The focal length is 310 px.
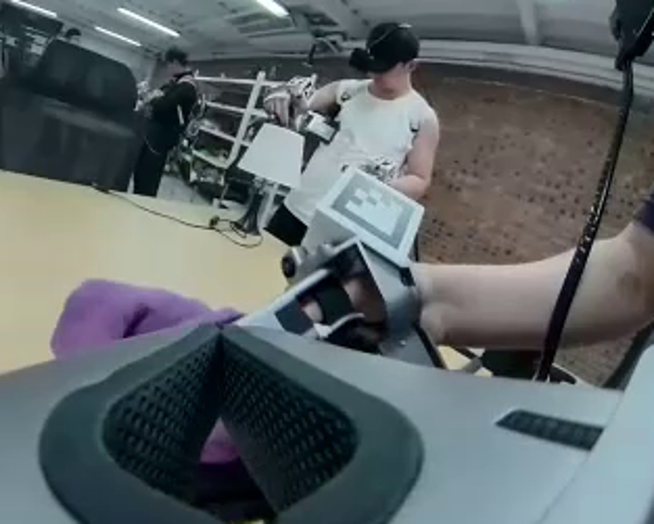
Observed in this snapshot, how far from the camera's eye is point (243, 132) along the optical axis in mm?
3797

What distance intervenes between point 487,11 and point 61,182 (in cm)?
346.3

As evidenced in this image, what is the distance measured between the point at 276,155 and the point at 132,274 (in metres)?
0.619

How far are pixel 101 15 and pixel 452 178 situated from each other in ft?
18.969

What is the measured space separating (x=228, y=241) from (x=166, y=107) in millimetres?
2126

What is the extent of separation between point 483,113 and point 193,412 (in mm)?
3506

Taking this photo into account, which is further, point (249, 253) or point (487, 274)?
point (249, 253)

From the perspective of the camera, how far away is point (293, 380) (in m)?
0.086

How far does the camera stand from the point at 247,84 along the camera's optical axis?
3.848 metres

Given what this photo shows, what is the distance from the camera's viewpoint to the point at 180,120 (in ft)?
7.630

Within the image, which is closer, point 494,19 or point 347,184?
point 347,184

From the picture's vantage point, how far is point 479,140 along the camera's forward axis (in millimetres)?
2931

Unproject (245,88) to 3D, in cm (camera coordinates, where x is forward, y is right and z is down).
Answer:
(395.1, -106.0, -246.4)

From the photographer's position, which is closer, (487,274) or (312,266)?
(312,266)

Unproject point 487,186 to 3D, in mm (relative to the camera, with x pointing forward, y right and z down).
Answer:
(2930, 1510, -616)

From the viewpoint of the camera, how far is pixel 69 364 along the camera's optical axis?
72 mm

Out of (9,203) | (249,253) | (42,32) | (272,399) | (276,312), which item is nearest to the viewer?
(272,399)

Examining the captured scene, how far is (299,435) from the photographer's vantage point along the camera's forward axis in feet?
0.279

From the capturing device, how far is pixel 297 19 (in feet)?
10.502

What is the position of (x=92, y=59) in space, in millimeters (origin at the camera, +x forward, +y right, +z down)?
(601, -647, -567)

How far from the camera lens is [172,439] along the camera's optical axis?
85 millimetres

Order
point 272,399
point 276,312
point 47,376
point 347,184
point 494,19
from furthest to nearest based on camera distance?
point 494,19 → point 347,184 → point 276,312 → point 272,399 → point 47,376

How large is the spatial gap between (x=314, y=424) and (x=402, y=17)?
391.8cm
